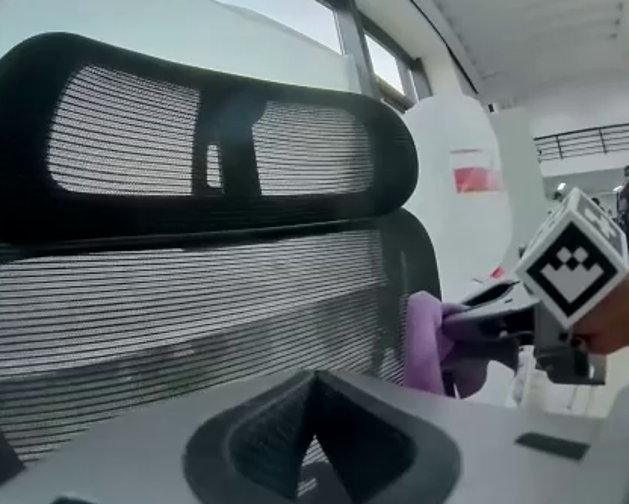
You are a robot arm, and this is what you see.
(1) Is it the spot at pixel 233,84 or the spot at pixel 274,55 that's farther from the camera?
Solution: the spot at pixel 274,55
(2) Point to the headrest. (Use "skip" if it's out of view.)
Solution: 186,141
